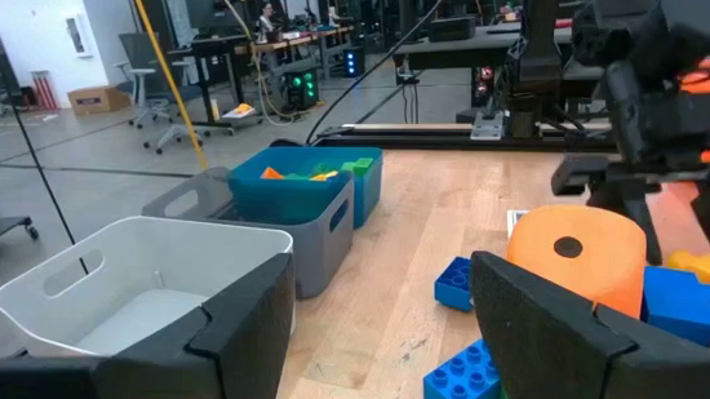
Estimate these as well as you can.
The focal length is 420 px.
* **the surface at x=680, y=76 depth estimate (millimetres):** 368
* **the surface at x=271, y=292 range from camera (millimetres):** 83
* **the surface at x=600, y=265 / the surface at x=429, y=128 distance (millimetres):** 592
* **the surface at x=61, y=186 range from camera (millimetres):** 3312
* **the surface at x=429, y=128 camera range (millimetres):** 826
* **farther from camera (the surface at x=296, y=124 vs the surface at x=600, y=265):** surface at x=296, y=124
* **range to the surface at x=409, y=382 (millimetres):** 296
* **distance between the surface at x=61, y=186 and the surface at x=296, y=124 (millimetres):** 2175
